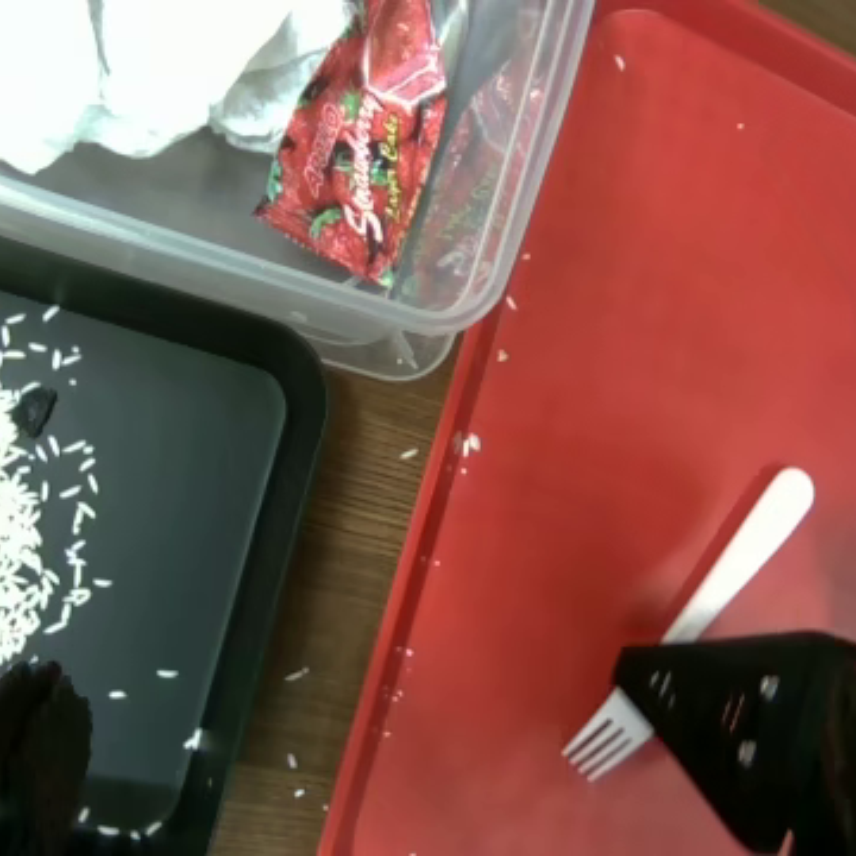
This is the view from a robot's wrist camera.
the red tray near (795,293) lateral offset from jaws - right by 0.151m
the black tray near (198,400) L-R distance from jaws - left by 0.089m
the red wrapper near (362,134) L-R distance from jaws - left by 0.033m
camera range to the red wrapper near (362,134) - 0.272m
fingertip approach distance the black tray near (198,400) - 0.174m
EE-frame vertical error the red wrapper near (362,134) - up by 0.047m
